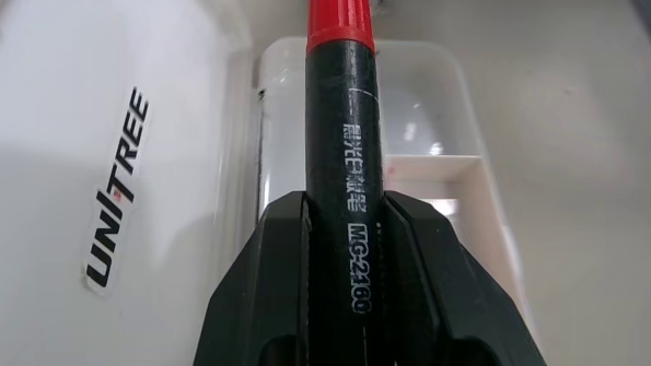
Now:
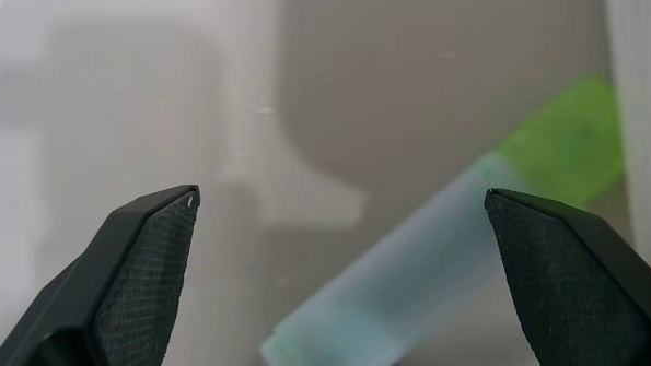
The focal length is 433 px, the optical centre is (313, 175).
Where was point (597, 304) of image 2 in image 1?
on the gripper
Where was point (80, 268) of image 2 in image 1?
on the gripper
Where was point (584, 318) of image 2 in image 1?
on the gripper
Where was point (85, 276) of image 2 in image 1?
on the gripper
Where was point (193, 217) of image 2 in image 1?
on the gripper
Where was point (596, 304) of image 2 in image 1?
on the gripper
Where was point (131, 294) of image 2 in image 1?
on the gripper
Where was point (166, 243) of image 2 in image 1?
on the gripper
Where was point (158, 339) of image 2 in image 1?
on the gripper
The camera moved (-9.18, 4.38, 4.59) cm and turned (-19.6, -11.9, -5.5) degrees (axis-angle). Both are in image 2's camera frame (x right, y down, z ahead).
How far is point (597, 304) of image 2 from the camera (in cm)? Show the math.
Same point in image 1: it moves with the camera, so can't triangulate
Depth by eye ~ 6.4 cm
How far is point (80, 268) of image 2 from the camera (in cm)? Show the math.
Same point in image 1: it moves with the camera, so can't triangulate
Depth by eye ~ 6.5 cm
